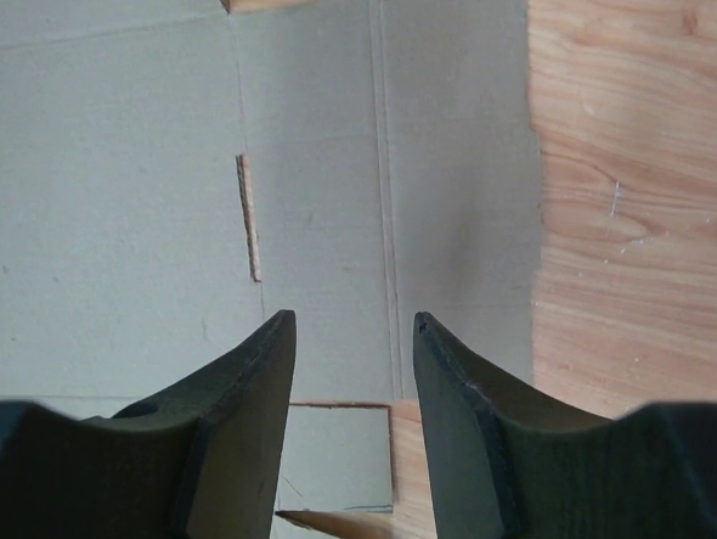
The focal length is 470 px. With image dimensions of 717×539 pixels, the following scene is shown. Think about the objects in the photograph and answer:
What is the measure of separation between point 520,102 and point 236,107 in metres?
0.12

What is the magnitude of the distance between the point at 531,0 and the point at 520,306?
0.415 ft

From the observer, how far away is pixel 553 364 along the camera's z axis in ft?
0.70

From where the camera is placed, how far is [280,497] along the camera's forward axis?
24.9cm

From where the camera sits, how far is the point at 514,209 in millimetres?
203

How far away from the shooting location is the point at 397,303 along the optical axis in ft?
0.72

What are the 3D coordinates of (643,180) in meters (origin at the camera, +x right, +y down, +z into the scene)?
(0.118, -0.037, 0.193)

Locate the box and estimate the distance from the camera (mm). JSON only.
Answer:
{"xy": [338, 152], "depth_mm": 209}

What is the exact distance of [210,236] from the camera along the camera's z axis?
0.742ft

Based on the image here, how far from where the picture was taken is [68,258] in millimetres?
241

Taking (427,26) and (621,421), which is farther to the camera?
(427,26)

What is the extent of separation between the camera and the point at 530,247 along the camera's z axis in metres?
0.20

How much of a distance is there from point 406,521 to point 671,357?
0.15 m

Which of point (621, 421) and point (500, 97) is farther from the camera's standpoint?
point (500, 97)

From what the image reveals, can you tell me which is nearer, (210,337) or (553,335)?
(553,335)

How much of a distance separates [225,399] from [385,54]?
16.7 centimetres

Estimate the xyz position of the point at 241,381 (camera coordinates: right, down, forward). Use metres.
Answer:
(-0.022, 0.021, 0.091)

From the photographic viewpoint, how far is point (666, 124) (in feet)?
0.61
